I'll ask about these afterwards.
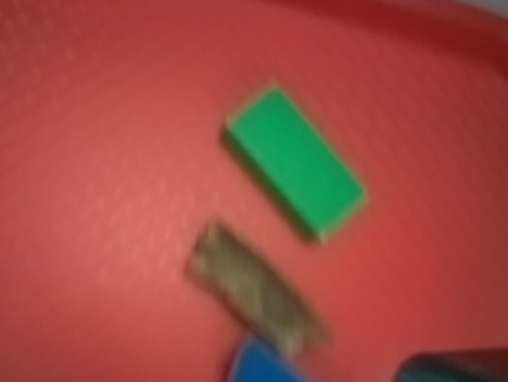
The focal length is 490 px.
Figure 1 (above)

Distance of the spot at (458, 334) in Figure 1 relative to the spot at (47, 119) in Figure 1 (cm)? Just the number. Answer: 19.1
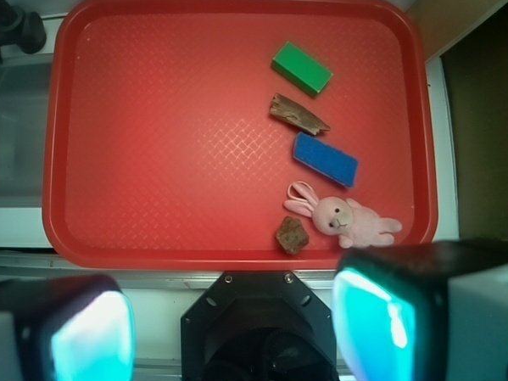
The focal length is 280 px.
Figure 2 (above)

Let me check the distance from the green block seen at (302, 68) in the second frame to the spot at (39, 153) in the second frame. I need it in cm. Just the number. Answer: 30.5
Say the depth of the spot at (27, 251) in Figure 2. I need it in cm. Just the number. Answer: 28.0
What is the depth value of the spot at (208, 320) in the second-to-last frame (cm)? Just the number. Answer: 18.7
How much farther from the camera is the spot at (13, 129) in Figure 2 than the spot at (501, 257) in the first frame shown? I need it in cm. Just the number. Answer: 6.9
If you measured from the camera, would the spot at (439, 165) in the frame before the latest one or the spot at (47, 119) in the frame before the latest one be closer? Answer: spot at (47, 119) in the frame before the latest one
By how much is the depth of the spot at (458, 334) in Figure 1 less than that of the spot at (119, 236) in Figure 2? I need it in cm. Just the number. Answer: 6.9
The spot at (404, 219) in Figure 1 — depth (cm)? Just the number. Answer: 21.4
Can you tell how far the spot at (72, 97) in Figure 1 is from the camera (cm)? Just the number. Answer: 19.5
